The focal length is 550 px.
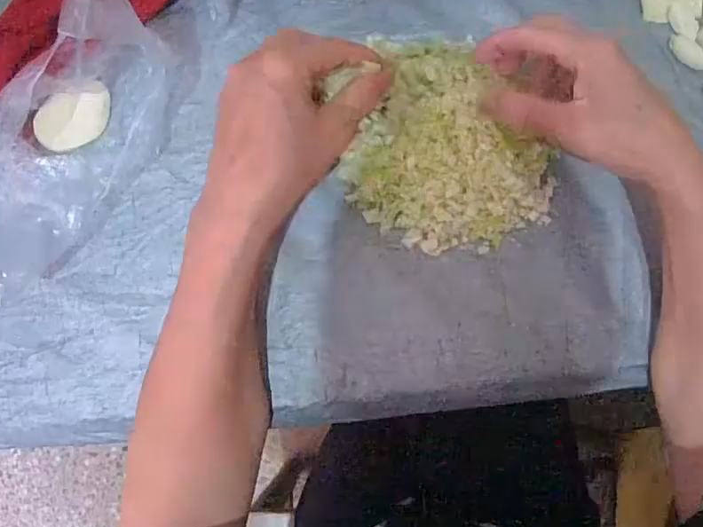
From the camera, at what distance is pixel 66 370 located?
1.132 feet

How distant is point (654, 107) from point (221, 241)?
9.77 inches

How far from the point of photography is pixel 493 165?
33.8 centimetres

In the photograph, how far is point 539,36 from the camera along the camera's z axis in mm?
295

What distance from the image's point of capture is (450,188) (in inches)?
13.47

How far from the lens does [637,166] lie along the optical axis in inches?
10.82

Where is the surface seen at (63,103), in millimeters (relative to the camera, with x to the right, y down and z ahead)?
(-220, -130, 368)

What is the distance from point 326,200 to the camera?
0.360 m

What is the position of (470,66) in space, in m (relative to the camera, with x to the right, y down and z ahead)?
(0.079, -0.134, 0.347)

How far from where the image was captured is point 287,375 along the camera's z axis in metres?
0.344

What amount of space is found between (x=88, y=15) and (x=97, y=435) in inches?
10.91

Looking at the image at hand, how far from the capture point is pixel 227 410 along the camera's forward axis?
11.42 inches

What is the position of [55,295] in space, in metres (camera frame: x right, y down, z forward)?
(-0.213, 0.017, 0.353)

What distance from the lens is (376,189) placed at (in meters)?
0.348
